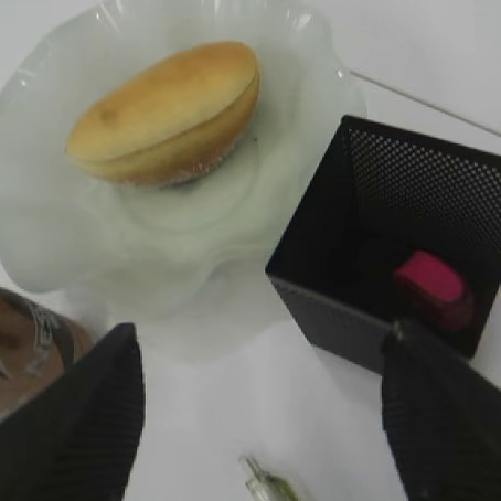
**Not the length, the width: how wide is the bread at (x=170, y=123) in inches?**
2.6

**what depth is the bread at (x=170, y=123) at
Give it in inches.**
11.5

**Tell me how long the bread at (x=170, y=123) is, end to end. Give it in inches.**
4.3

